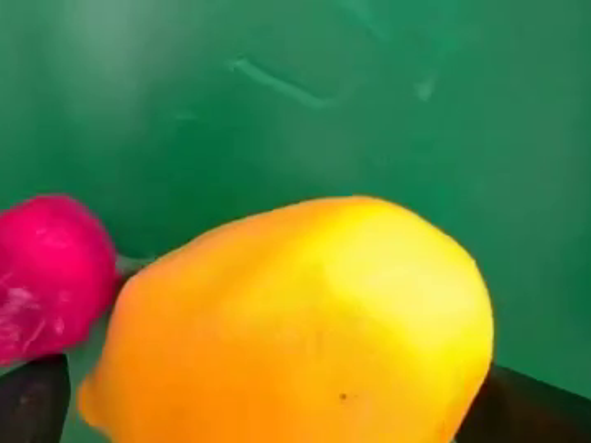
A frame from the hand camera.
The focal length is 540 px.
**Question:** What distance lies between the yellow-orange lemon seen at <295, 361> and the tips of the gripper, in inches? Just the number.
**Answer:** 1.4

